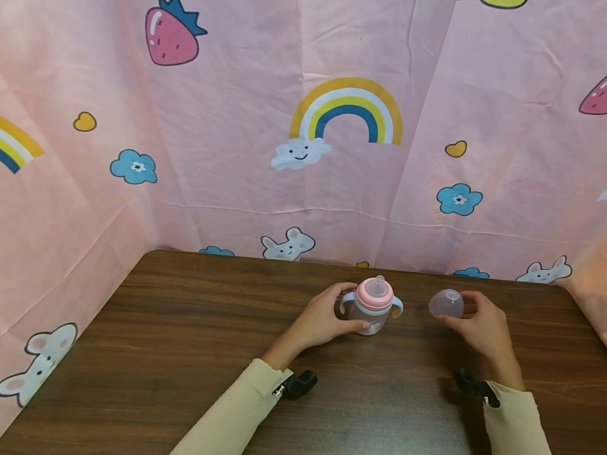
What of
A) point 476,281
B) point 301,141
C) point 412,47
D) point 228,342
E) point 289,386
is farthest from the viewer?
point 476,281

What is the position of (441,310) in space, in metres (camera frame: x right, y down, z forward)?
(0.260, 0.174, 0.546)

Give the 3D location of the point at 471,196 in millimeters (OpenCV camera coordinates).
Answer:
(311, -64, 527)

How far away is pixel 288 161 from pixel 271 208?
0.403ft

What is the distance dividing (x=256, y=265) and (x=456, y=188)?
469 mm

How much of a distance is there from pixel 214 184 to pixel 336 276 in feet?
1.104

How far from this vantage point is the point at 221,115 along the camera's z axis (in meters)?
0.500

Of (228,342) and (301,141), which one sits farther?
(228,342)

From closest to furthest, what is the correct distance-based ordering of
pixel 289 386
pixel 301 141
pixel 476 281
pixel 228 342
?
pixel 289 386 < pixel 301 141 < pixel 228 342 < pixel 476 281

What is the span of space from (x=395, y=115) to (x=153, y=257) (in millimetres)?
628

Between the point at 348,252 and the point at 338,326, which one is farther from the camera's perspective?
the point at 348,252

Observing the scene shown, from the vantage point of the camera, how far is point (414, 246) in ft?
2.091

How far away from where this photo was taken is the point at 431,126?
45.5 cm

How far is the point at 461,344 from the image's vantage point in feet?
1.789

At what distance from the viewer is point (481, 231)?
0.582 metres

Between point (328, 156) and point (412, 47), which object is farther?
point (328, 156)

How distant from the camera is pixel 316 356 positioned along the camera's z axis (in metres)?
0.553

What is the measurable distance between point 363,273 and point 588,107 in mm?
519

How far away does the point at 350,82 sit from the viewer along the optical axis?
442 millimetres

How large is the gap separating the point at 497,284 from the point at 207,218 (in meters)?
0.687

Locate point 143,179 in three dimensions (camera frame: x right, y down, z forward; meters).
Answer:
(-0.313, -0.107, 0.650)

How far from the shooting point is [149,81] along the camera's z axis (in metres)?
0.489

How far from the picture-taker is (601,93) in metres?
0.377
